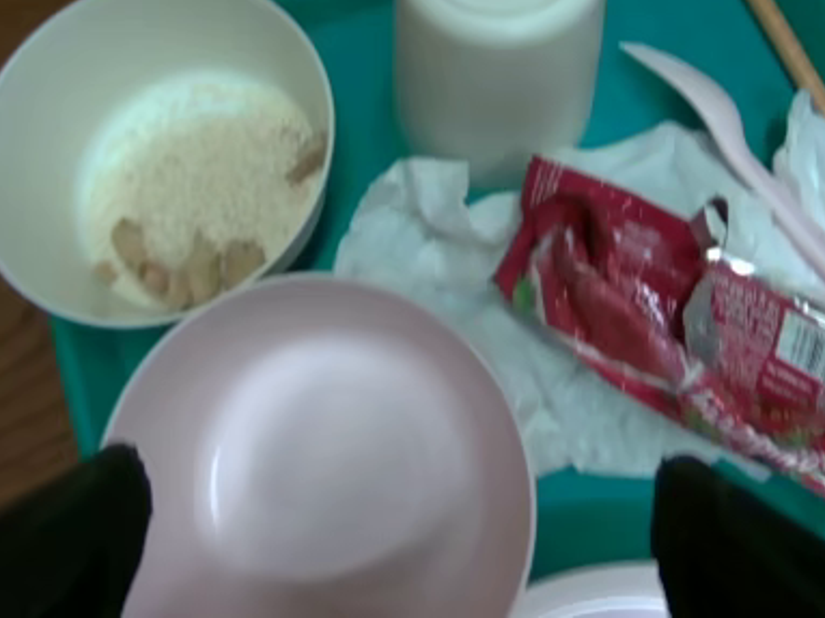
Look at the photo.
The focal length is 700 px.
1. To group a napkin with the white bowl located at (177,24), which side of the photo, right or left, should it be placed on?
left
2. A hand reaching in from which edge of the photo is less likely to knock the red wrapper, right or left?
left
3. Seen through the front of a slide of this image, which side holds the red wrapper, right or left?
right
